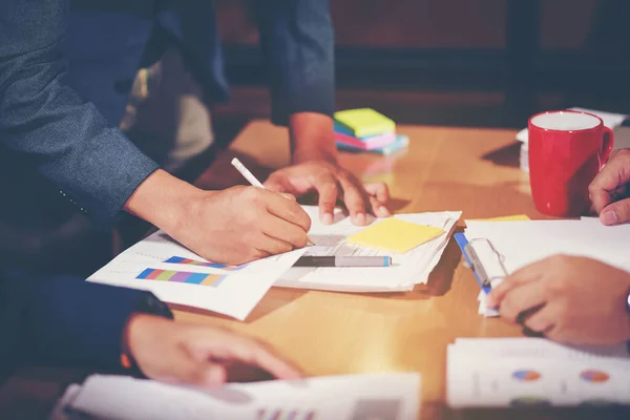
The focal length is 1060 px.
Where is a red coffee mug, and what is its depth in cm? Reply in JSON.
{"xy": [566, 160], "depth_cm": 114.2}
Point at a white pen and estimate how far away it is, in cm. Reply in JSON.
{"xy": [254, 182], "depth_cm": 119.8}
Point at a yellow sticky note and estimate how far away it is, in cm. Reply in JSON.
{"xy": [395, 235], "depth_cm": 111.8}
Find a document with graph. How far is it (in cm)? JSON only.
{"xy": [193, 275], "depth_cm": 106.0}
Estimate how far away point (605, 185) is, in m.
1.131
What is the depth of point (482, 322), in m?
0.987
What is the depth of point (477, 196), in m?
1.252
